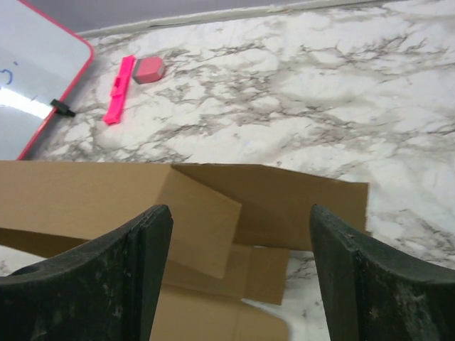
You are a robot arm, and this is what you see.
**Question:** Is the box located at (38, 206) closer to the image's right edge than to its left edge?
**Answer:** No

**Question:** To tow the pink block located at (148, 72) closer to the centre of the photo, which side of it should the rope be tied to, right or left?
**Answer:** Right

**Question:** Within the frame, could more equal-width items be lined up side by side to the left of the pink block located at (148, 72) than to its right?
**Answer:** No

